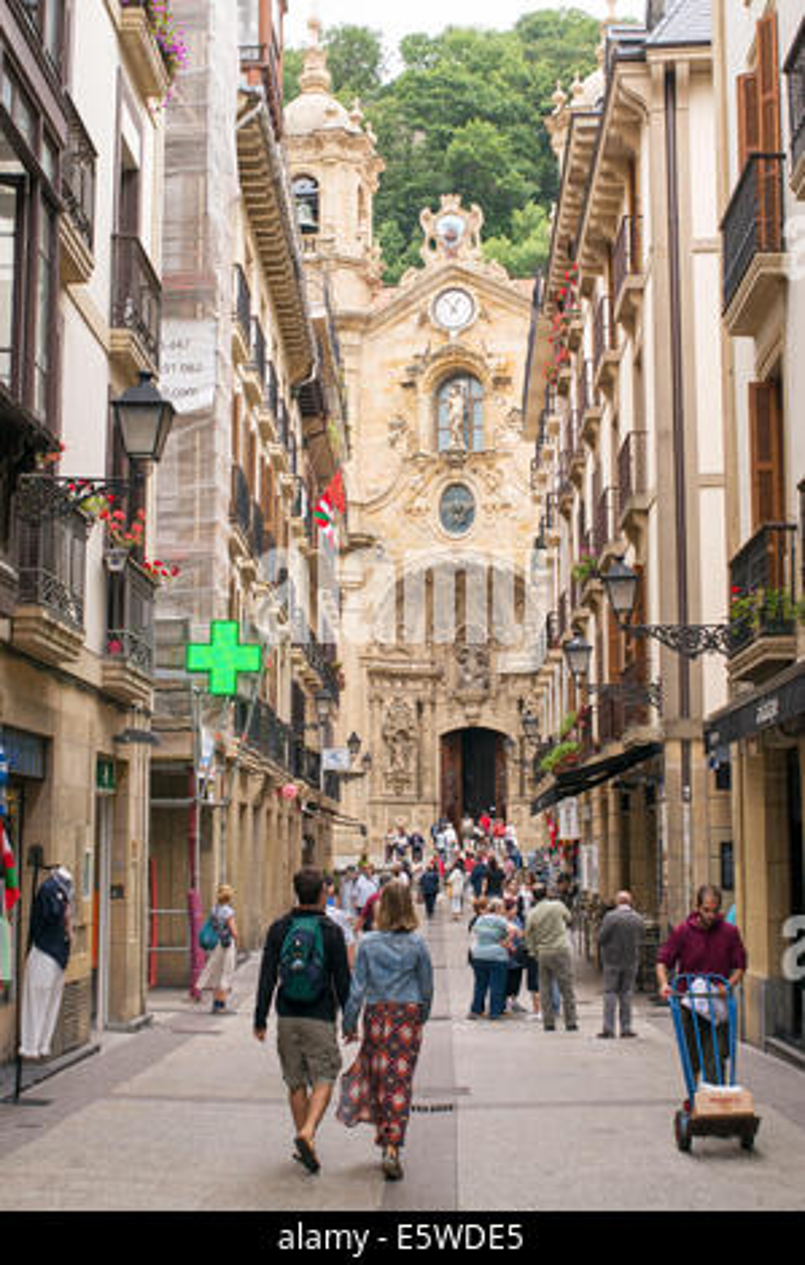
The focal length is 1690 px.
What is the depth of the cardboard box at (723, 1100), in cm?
954.7
